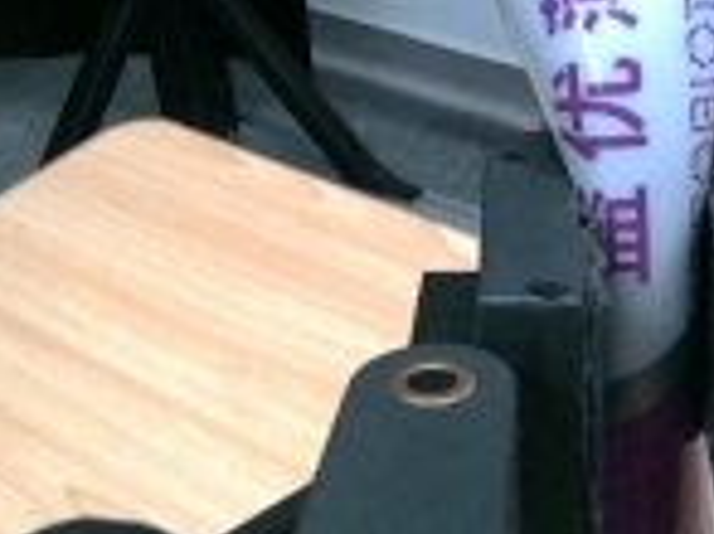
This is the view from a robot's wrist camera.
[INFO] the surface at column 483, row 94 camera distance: 1643 millimeters
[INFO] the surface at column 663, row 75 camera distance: 83 millimeters
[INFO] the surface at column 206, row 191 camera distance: 505 millimeters
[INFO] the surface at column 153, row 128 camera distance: 551 millimeters
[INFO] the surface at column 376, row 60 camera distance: 1733 millimeters
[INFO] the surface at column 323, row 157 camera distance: 1557 millimeters
